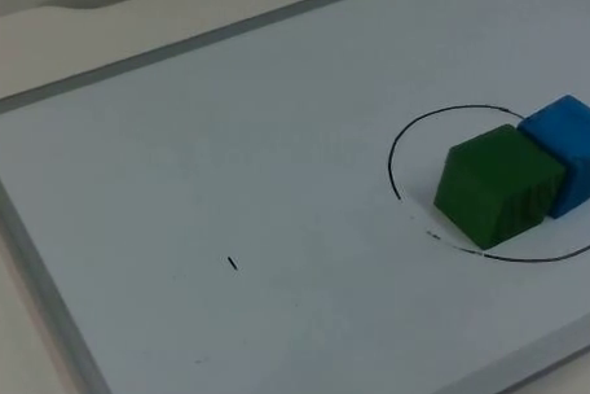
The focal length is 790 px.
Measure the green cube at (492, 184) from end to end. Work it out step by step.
Actual size ≈ 7.7 cm
Endpoints: (450, 152), (541, 221)
Size in pixels = √((541 − 450)² + (221 − 152)²) = 114 px
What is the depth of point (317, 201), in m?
0.542
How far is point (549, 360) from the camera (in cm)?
45.4
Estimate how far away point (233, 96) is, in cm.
62.1
